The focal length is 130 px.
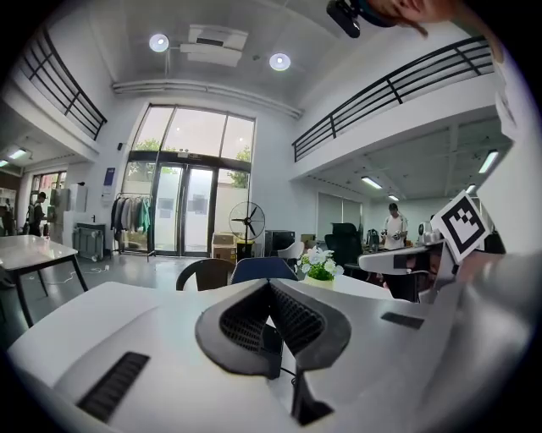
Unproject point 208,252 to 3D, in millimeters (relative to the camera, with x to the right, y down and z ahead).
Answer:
(-1524, 932, 3053)

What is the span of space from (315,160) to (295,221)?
183.9 cm

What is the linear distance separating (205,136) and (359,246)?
169.17 inches

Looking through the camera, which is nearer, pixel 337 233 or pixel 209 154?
pixel 337 233

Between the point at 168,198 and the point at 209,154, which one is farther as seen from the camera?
the point at 209,154

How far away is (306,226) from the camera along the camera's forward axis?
392.5cm

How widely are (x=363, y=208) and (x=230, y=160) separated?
579.0 cm

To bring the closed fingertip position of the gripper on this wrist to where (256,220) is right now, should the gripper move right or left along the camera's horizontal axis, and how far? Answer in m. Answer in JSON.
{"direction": "left", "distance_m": 0.261}

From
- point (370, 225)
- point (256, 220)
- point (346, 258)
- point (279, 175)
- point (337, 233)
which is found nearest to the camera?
point (346, 258)

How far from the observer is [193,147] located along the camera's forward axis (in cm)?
297.0

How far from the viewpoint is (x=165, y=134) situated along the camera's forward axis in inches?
101.41

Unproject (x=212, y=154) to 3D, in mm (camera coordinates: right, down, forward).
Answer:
(-1528, -1725, 3189)

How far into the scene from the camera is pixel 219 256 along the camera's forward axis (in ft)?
8.014

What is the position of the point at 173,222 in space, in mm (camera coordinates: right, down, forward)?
(-2329, 161, 2723)

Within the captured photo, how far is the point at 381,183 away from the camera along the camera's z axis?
3132mm

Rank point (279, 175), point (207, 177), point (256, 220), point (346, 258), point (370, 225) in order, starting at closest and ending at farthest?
point (346, 258), point (256, 220), point (207, 177), point (279, 175), point (370, 225)

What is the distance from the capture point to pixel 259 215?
2722 mm

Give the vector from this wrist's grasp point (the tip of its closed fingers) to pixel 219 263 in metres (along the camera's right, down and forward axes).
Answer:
(-0.430, 0.360, 0.933)

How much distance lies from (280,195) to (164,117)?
13.974 ft

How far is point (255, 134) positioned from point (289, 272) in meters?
3.946

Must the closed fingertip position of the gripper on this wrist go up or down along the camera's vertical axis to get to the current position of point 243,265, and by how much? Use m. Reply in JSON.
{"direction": "down", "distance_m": 0.214}

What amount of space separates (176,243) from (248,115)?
440.8 centimetres

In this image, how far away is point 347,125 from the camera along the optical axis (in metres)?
2.097

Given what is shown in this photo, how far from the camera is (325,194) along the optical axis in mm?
4322

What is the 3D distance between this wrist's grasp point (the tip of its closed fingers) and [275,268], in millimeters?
667

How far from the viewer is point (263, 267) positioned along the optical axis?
70.4 centimetres
